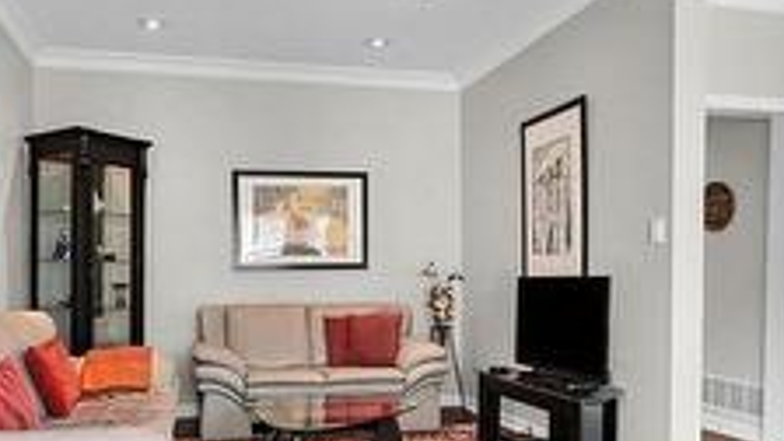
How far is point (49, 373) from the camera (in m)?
3.432
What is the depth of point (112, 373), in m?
4.086
